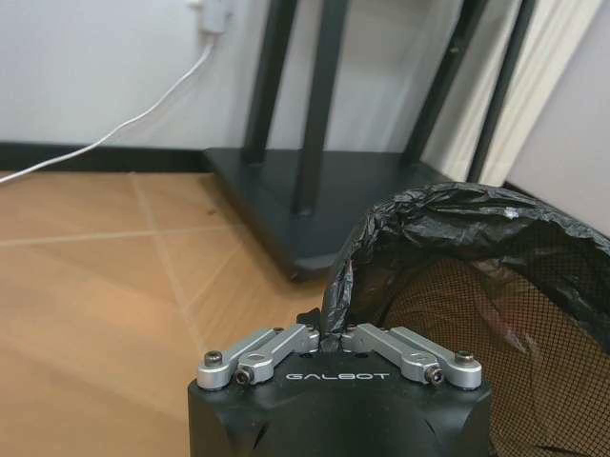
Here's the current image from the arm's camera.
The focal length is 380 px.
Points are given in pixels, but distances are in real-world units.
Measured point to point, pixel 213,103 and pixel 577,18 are 40.6 in apart.
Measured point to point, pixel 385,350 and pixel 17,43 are 30.4 in apart.
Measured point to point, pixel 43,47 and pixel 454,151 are 39.8 in apart.
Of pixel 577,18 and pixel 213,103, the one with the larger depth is pixel 577,18.
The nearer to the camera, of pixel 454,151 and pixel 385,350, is pixel 385,350.
